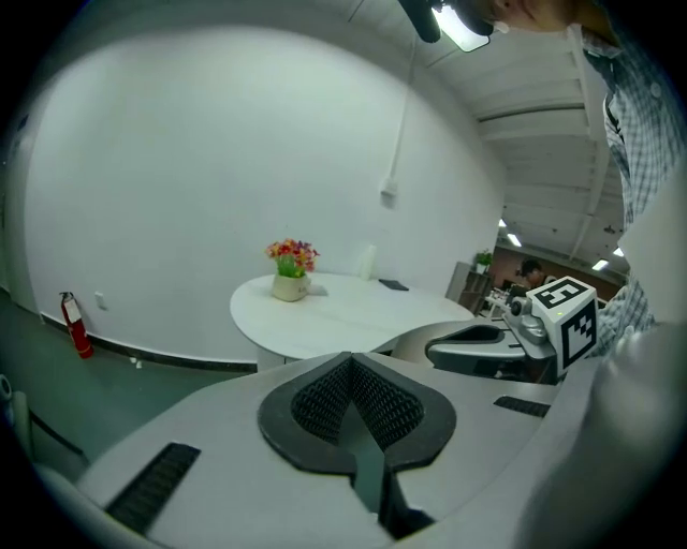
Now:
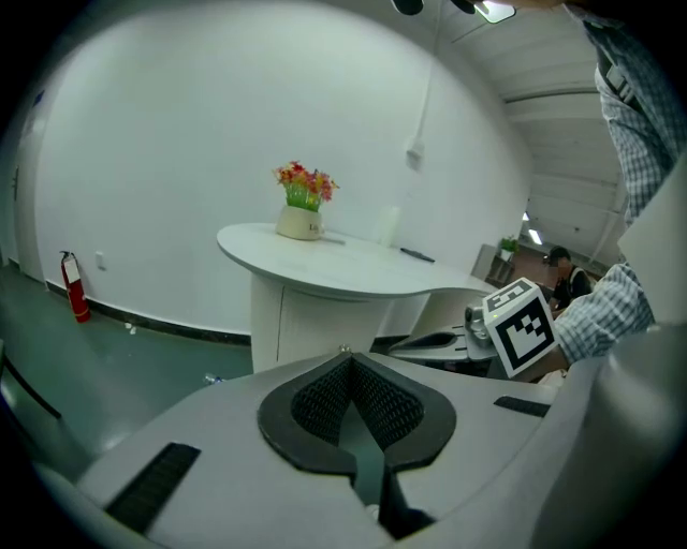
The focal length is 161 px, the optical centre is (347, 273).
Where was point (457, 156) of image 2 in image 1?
[430, 185]
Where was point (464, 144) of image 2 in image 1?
[437, 173]
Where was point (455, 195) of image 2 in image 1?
[428, 223]
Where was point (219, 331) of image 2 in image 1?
[221, 361]
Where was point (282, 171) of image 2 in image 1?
[273, 250]
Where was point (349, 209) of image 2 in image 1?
[331, 250]
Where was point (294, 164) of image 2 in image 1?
[282, 245]
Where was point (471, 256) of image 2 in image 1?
[447, 275]
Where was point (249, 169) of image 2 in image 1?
[239, 221]
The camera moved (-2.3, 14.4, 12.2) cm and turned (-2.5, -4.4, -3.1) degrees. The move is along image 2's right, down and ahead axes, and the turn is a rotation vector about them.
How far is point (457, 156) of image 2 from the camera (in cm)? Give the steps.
In image 1: (430, 185)
Lens distortion: too large to triangulate
Depth ≈ 82.1 cm
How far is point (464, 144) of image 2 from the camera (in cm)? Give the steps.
In image 1: (437, 173)
Lens distortion: too large to triangulate
Depth ≈ 80.0 cm
